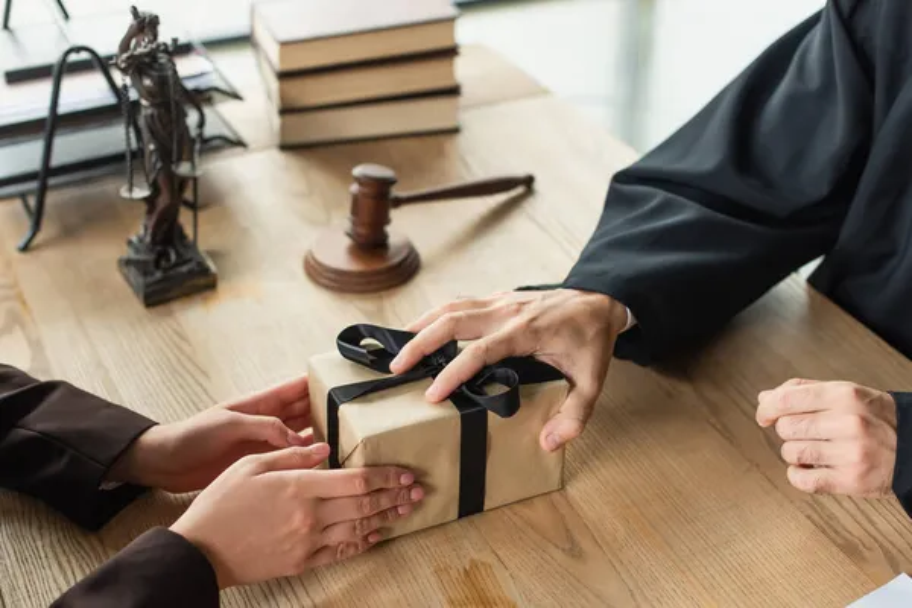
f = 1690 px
Q1. I need the actual distance from pixel x=499, y=517 to the gavel handle near x=464, y=190, not the on-screen one.
A1. From pixel x=499, y=517 to the gavel handle near x=464, y=190 it is 406 mm.

Q2. Looking at this photo, what's the depth of the gavel handle?
A2. In camera coordinates, the gavel handle has a depth of 1449 mm.

Q3. In this image, which is closer: the kraft paper gift box or pixel x=724, y=326?
A3. Weighing the kraft paper gift box against pixel x=724, y=326 for camera distance, the nearer is the kraft paper gift box.

Q4. closer one? pixel x=707, y=514 / pixel x=850, y=164
A4. Of pixel x=707, y=514 and pixel x=850, y=164, nearest the camera position is pixel x=707, y=514.

Q5. I want to know how far pixel x=499, y=517 is from the camera.
A5. Seen from the camera, pixel x=499, y=517 lies at a depth of 1120 mm.

Q6. Looking at this photo, what's the depth of the black ribbon bow?
A6. The camera depth at the black ribbon bow is 1087 mm.

Q7. In three-dimensional space, how far apart are the black ribbon bow near x=461, y=399 and the kraft paper gift box near x=438, y=432?
A7. The distance from the black ribbon bow near x=461, y=399 to the kraft paper gift box near x=438, y=432 is 27 mm.

